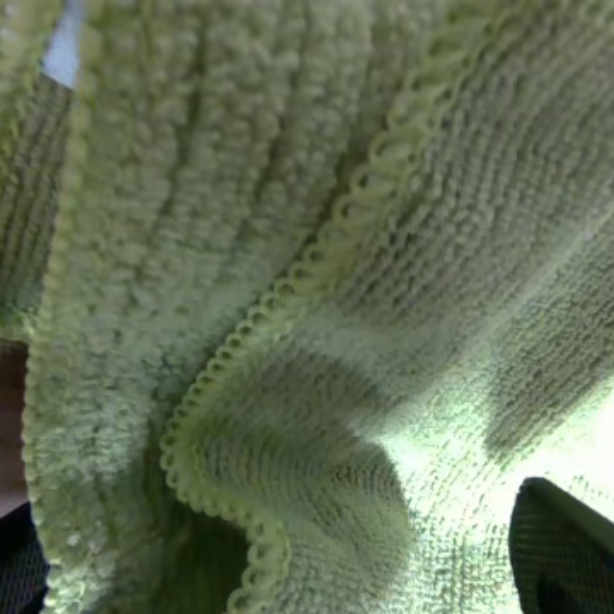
Which way must you shift to be aligned with the yellow-green terry cloth at (x=398, y=248): left or right? Tell me briefly.
Right, I think.
In the wrist image, what vertical offset does the yellow-green terry cloth at (x=398, y=248) have from the end effector's pointing axis? Answer in a sentence.
That's 44 millimetres up, gripper frame.
The yellow-green terry cloth at (x=398, y=248) — how far ahead of the fingertips along the approach axis? Tell me briefly.
6 millimetres ahead.
